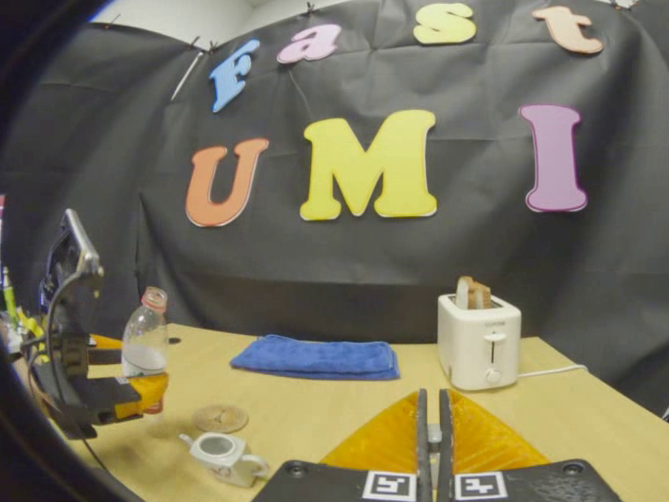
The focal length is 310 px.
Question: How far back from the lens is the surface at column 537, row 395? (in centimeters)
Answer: 37 cm

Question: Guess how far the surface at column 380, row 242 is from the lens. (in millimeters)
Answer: 743 mm

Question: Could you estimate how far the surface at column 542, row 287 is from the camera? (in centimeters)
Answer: 59 cm

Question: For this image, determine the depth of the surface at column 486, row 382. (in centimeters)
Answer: 43 cm

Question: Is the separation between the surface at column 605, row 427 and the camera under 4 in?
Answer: no

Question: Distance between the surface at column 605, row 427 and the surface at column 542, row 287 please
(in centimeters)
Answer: 43 cm

